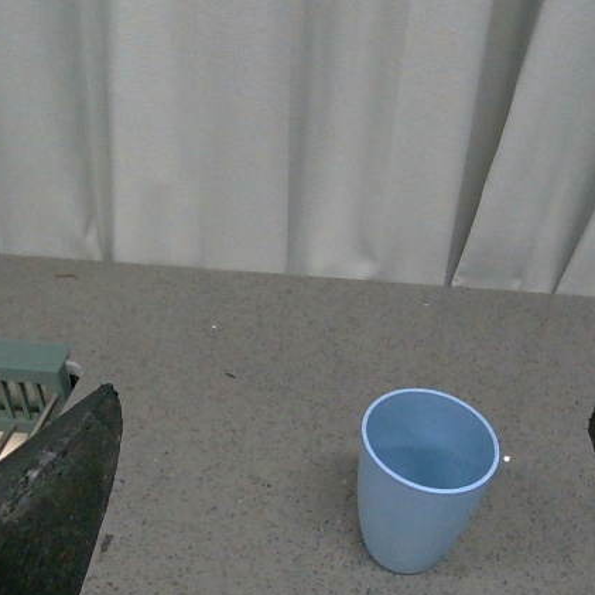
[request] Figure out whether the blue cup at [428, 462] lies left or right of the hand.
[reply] right
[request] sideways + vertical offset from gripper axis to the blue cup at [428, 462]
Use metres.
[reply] 0.075 metres right / 0.211 metres down
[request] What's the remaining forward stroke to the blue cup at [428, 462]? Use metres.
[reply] 0.190 metres
